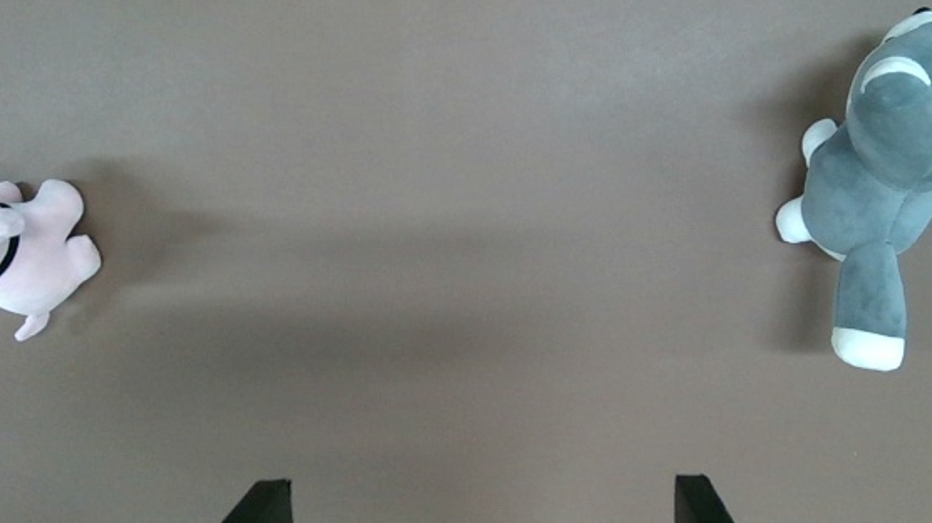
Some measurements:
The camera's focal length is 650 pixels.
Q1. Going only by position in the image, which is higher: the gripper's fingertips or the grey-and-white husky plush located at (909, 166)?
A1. the grey-and-white husky plush located at (909, 166)

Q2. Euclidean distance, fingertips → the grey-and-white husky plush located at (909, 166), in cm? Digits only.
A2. 42.6

